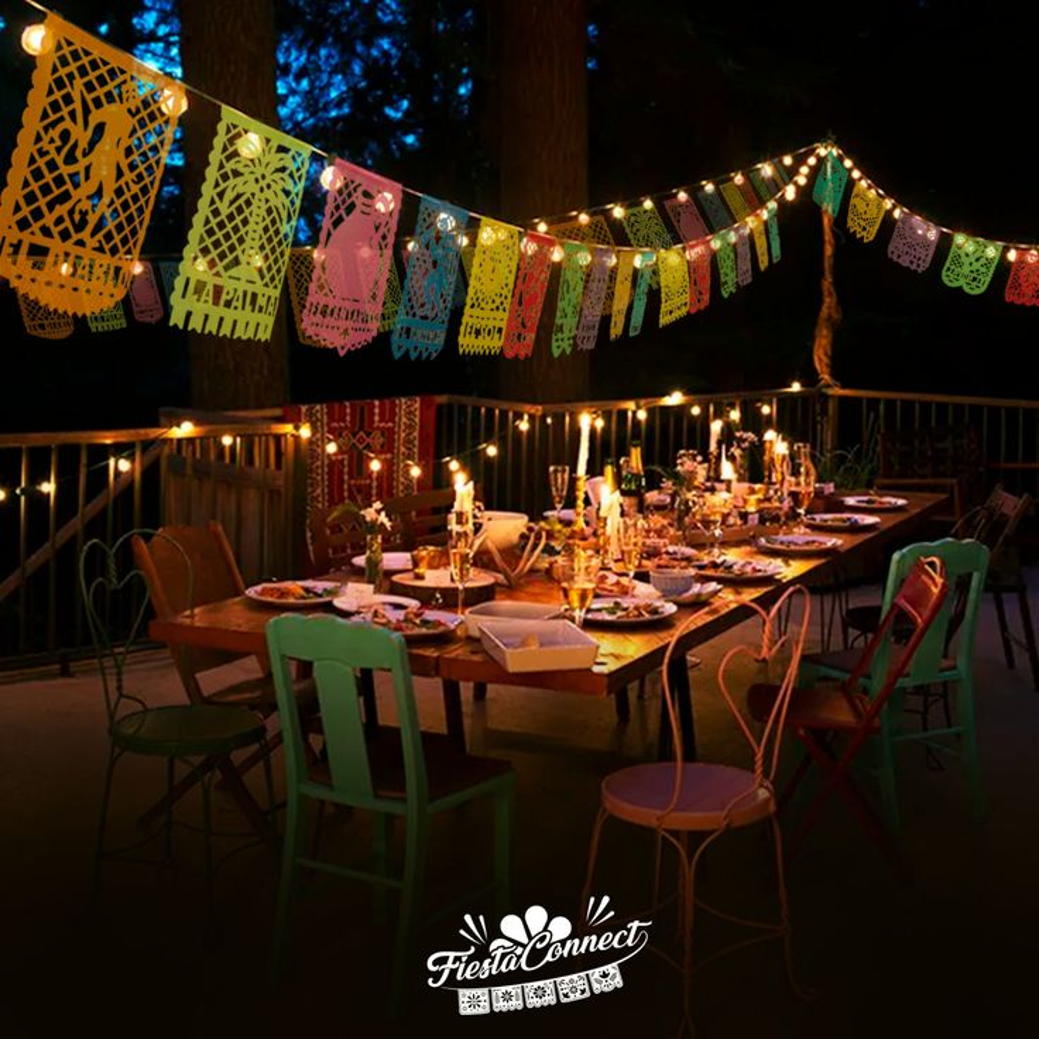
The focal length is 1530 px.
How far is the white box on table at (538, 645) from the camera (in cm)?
354.3
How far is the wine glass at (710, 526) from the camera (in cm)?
569.9
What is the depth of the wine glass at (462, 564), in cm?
407.4
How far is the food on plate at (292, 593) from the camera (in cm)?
426.2
